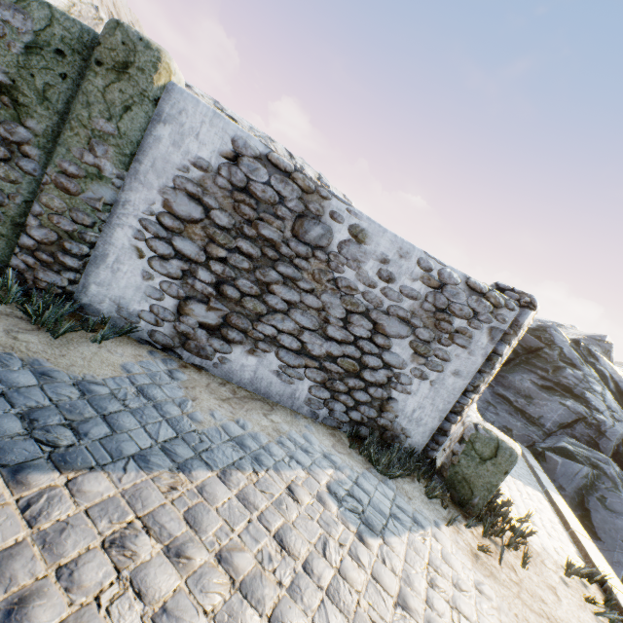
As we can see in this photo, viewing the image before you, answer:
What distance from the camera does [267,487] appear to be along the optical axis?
2.97m

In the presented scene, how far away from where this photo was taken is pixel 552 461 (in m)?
9.48

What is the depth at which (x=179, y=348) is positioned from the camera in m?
4.22

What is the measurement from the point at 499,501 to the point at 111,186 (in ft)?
25.4

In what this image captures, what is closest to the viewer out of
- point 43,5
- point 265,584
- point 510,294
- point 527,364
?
point 265,584

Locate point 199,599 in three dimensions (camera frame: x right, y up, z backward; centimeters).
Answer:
(-67, -172, -187)

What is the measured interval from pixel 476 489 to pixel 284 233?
14.9 ft

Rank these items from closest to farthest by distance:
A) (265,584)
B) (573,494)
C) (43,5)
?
1. (265,584)
2. (43,5)
3. (573,494)

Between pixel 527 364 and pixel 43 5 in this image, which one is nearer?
pixel 43 5

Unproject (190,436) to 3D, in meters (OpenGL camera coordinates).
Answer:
(-1.18, -1.22, -3.04)

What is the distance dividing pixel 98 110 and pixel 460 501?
22.4ft

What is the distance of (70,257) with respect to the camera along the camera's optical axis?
3684mm

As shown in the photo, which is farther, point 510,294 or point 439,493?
point 510,294

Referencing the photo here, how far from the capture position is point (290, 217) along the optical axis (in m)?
4.00

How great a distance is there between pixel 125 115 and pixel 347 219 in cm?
276

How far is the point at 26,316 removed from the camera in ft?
11.1

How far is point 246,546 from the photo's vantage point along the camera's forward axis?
7.63ft

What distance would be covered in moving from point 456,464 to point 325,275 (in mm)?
3485

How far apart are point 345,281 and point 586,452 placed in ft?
35.9

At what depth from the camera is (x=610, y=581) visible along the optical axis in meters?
4.70

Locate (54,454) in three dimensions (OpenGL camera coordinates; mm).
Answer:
(-1813, -1008, -2201)

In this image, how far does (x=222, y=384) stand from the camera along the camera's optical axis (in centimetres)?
423

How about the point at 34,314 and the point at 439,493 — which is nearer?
the point at 34,314
